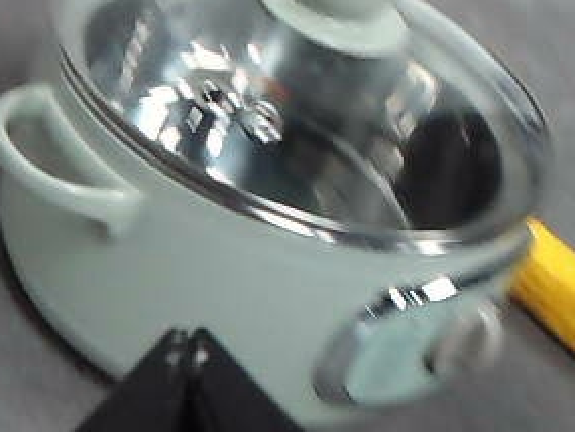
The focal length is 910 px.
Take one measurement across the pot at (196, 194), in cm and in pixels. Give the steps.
True size ≈ 21.8 cm
Edges: (2, 95), (524, 226)
Size in the image = √((524 - 2)² + (226 - 95)²) = 538 px
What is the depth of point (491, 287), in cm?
37.1
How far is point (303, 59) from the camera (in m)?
0.405
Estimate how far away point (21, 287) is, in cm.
45.4
